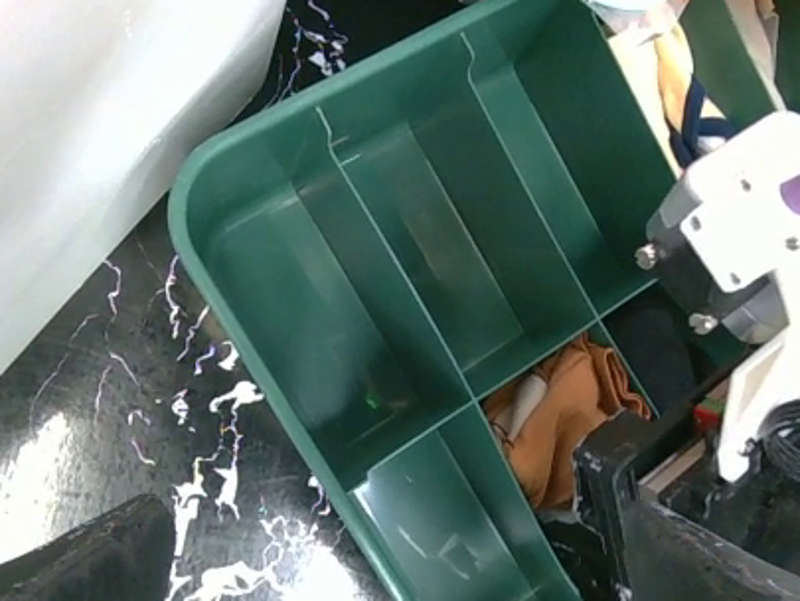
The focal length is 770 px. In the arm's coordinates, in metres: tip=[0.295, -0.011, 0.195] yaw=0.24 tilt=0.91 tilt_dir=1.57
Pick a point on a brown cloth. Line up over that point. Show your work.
Brown cloth: at (587, 384)
Going straight down, the gripper lands at: (278, 460)
Offset right in the image ~ 0.110 m
Offset up in the image ~ 0.032 m
Image right, in the arm's axes = (cos(yaw), sin(yaw)) = (cos(0.24), sin(0.24)) = (0.971, 0.238)
Image up, in the arm's axes = (-sin(yaw), cos(yaw)) = (-0.238, 0.971)
Move = offset right * image right + offset up * image up = 0.110 * (0.971, 0.238) + 0.032 * (-0.238, 0.971) = (0.099, 0.057) m
New position = tip + move = (0.295, -0.011) + (0.099, 0.057) = (0.394, 0.046) m
Length of the move = sqrt(0.099**2 + 0.057**2) = 0.114 m
Lined up before moving (within 0.02 m)? 0.114 >= 0.02, so no
